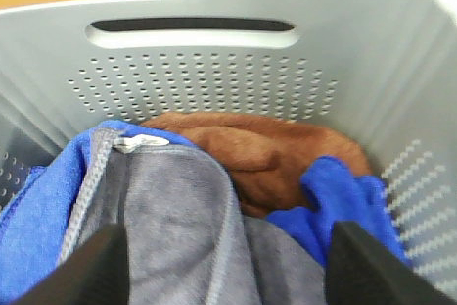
- Going by the picture, should the blue cloth at x=22, y=220 be shifted left or right to make it less off-centre?
A) right
B) left
- A) right
- Would shoving the grey basket at x=385, y=44 leftward bring it closer to the middle of the picture?
A) no
B) yes
- B) yes
